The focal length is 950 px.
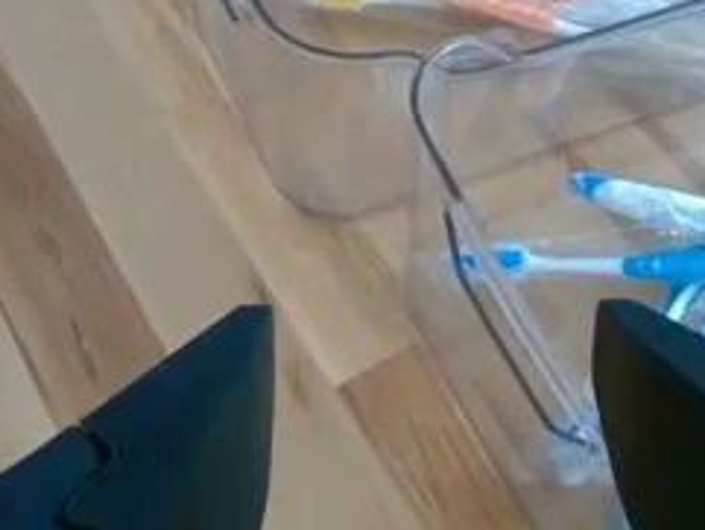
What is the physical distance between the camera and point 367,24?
42.2 cm

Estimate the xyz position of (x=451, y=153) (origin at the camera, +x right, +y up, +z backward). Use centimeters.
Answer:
(4.1, 4.6, -38.9)

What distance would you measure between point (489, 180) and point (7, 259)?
0.619 feet

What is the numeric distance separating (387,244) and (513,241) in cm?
4.9

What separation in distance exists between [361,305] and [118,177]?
0.11m

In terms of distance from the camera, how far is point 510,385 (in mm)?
331

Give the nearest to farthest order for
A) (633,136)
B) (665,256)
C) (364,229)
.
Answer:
1. (665,256)
2. (364,229)
3. (633,136)

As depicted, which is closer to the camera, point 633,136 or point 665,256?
point 665,256

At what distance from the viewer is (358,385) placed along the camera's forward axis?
33.2cm

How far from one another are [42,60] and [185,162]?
83 millimetres

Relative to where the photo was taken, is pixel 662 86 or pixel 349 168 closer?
pixel 349 168

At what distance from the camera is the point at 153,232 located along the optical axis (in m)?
0.36

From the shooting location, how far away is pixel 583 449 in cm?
32.0

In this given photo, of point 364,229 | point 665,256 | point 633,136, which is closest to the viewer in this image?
point 665,256

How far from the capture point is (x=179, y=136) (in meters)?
0.38

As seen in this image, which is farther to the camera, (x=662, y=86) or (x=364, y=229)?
(x=662, y=86)

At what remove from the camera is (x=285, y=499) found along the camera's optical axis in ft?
1.01

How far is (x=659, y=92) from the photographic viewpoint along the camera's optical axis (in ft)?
1.36

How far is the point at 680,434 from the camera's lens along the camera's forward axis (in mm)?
85

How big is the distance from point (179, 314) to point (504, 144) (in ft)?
0.50

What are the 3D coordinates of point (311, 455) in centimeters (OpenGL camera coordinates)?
(-1.3, -6.1, -31.8)

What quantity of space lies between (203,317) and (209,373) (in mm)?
261

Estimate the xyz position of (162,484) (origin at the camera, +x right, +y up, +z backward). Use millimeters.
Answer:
(-13, -15, -66)
